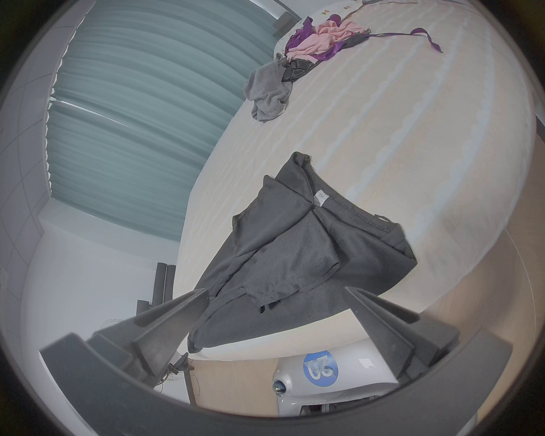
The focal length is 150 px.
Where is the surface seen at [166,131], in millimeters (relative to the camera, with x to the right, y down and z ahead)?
(-1106, -909, 1198)

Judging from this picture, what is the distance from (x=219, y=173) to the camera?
2.150 ft

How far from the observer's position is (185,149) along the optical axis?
1406mm

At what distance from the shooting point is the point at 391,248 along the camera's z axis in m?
0.10

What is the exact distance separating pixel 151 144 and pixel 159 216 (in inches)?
43.51

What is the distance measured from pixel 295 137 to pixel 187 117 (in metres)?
1.55

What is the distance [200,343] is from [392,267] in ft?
1.60

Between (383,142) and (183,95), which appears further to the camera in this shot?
(183,95)

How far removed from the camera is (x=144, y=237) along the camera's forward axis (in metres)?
1.96

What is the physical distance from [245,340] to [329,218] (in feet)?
0.79

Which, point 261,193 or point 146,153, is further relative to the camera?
point 146,153

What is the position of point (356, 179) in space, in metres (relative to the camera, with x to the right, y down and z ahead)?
(0.099, -0.045, 0.155)

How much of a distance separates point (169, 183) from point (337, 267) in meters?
2.08

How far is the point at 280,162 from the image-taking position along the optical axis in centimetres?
28.4

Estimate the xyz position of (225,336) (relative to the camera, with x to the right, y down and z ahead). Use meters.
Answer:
(-0.095, 0.241, 0.241)

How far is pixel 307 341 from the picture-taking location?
14.4cm

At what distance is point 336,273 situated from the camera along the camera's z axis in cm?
13.0

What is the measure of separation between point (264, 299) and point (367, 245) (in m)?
0.13

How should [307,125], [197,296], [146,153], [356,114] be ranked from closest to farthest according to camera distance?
1. [197,296]
2. [356,114]
3. [307,125]
4. [146,153]

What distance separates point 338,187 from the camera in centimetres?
17.2

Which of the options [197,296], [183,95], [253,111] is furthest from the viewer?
[183,95]

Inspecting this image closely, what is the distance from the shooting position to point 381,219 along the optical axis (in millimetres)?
123

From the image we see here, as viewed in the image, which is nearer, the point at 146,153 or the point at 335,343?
the point at 335,343
